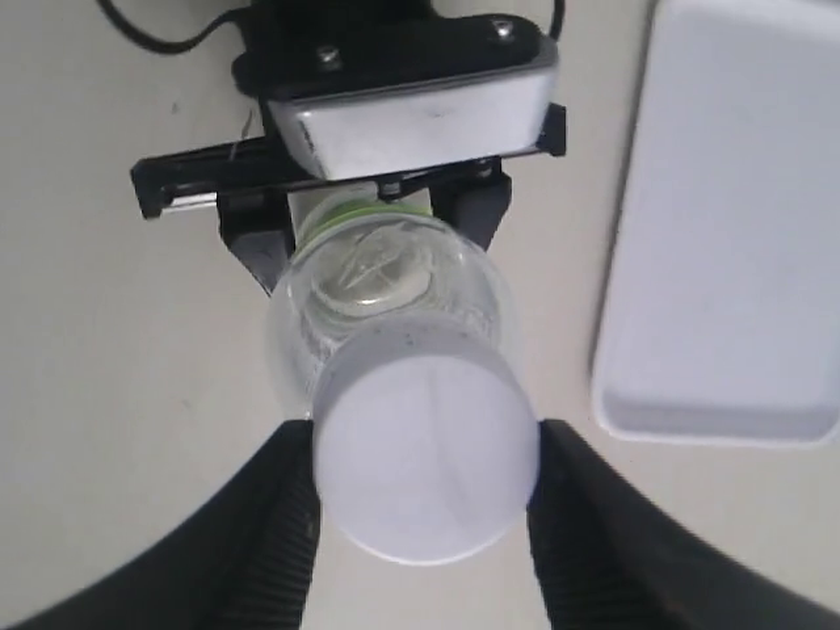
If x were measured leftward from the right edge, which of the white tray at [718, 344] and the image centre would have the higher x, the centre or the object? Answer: The centre
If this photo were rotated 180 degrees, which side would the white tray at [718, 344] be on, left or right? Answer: Left
